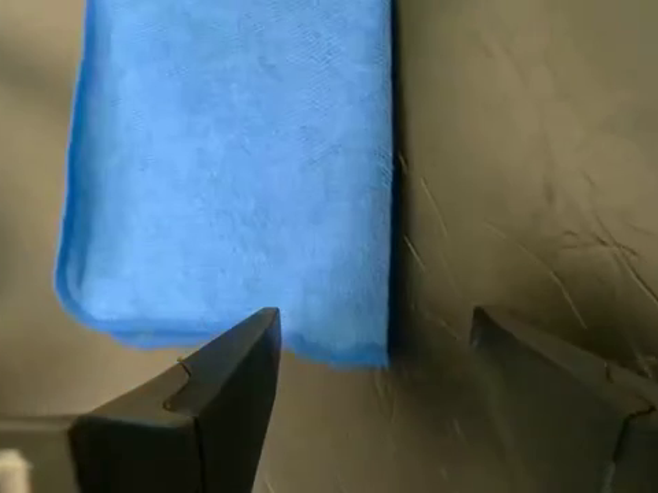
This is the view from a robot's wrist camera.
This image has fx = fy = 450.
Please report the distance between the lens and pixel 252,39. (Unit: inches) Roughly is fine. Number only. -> 6
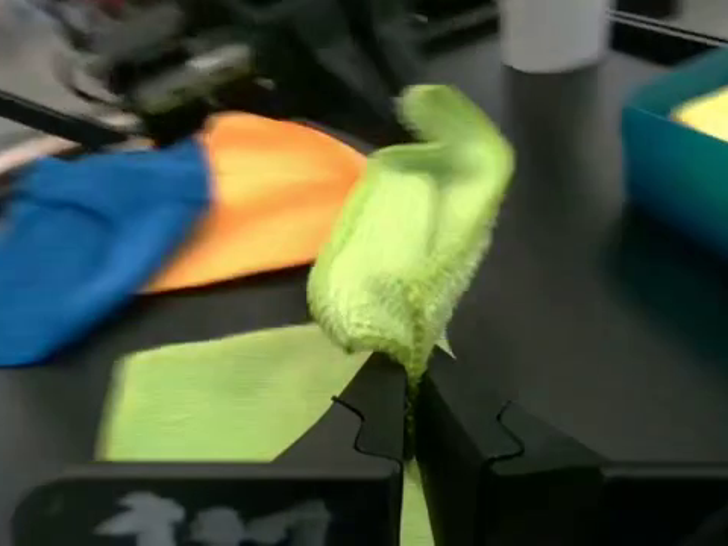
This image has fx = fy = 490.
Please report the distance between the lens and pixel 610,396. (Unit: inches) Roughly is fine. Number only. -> 8
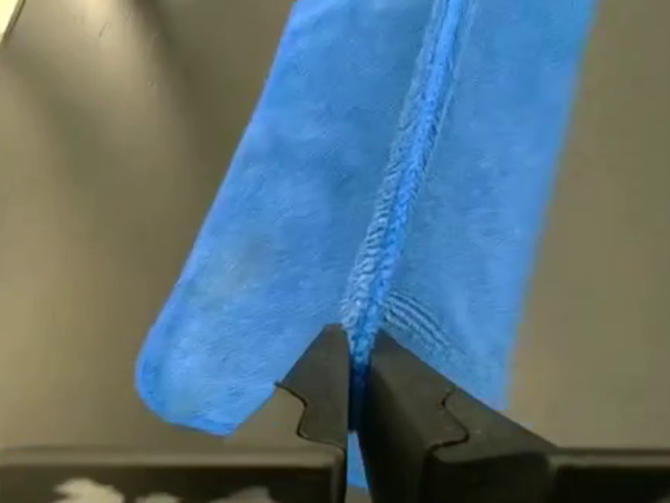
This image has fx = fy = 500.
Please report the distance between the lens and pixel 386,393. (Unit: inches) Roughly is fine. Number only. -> 3
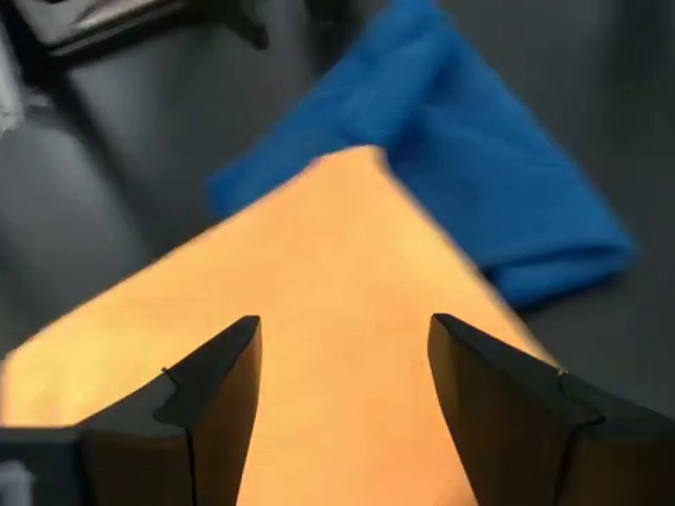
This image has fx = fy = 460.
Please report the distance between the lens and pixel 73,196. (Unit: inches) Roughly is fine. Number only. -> 13
